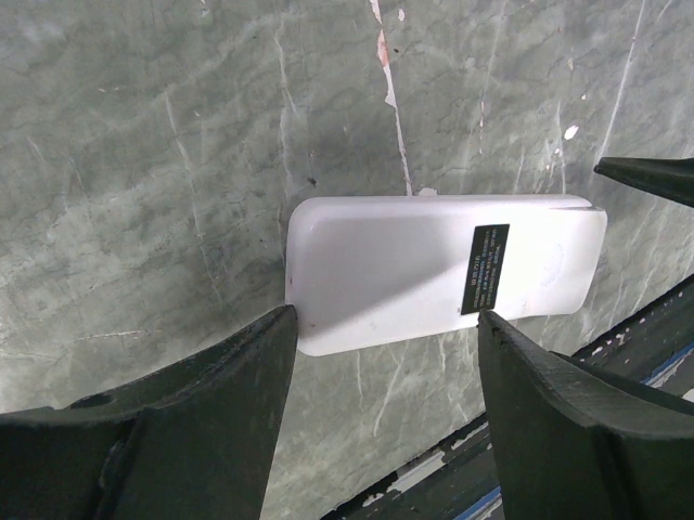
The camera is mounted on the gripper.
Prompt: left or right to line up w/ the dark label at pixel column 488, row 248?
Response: right

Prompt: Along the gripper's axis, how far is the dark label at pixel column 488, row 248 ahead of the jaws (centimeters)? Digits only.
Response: 3.7

